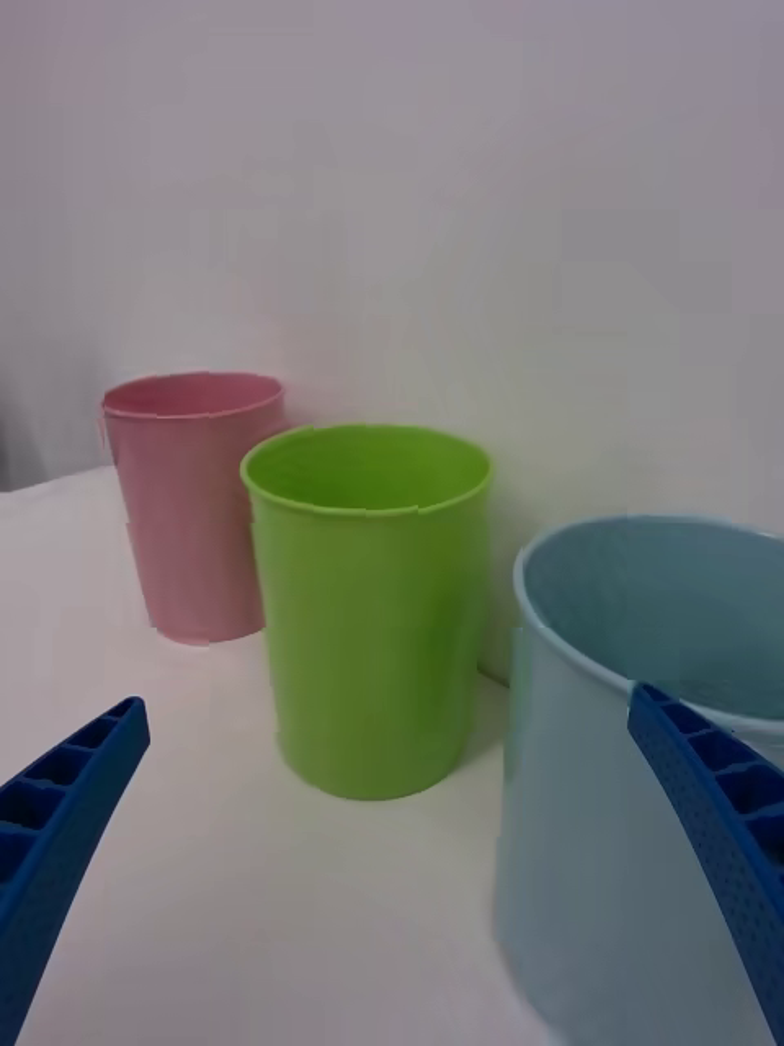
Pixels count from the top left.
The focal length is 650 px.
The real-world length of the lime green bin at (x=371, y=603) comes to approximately 264 mm.
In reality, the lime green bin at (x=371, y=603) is 143 mm wide.
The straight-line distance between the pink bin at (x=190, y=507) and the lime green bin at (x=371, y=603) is 247 mm.
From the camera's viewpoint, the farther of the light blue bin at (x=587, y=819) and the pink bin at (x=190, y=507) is the pink bin.
